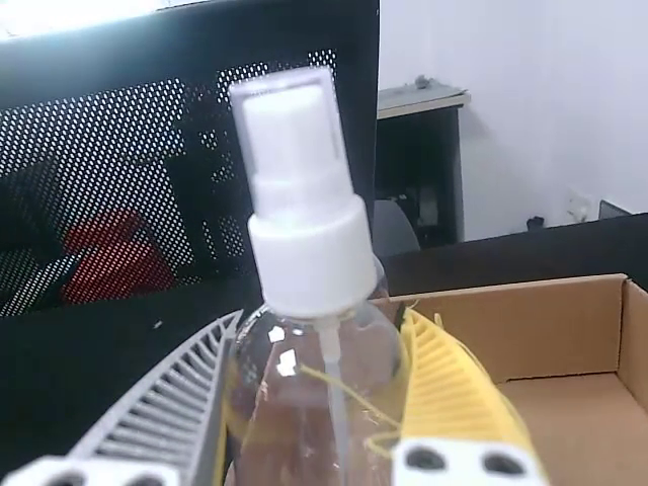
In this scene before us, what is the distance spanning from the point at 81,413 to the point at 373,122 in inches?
10.32

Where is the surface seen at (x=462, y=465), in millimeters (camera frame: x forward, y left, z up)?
(71, -23, -35)

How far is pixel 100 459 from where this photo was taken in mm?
74

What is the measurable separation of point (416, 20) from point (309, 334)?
1.600 meters

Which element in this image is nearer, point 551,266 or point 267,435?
point 267,435

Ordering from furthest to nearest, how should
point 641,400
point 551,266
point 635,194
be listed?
point 635,194 > point 551,266 > point 641,400

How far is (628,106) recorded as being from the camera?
112.5cm

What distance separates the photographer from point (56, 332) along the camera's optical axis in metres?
0.366

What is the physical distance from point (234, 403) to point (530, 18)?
63.31 inches

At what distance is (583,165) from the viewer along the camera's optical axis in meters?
1.347

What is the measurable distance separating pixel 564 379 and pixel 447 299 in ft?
0.255

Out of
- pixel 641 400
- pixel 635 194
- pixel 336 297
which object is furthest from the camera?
pixel 635 194

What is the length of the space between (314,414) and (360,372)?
0.013 meters

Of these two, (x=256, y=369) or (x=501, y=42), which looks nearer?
(x=256, y=369)

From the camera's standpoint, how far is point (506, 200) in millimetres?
1576

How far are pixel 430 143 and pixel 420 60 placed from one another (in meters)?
0.282

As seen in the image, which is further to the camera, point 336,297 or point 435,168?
point 435,168

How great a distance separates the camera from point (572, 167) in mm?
1398

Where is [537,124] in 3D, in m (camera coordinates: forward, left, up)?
(1.473, -0.720, 0.362)

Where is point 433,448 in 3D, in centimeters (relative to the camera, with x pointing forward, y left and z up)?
(7.5, -2.0, -3.4)

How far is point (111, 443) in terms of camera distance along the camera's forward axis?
3.06 inches

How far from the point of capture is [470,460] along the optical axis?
0.237ft

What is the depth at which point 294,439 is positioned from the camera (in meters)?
0.097
